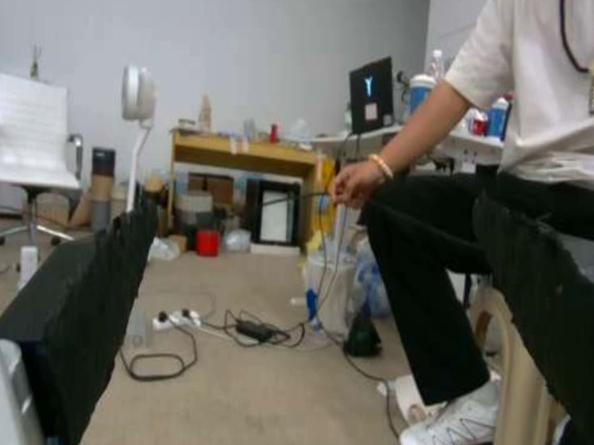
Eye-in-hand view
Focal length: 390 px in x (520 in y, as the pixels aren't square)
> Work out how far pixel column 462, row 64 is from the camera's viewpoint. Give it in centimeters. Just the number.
94.8
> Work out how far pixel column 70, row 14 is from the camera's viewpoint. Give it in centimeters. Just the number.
390.5
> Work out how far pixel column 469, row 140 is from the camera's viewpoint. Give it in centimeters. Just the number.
139.5
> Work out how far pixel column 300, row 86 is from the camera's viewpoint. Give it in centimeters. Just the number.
489.2
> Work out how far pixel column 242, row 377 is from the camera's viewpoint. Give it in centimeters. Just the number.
142.1
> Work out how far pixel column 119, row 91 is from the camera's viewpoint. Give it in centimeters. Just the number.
412.7
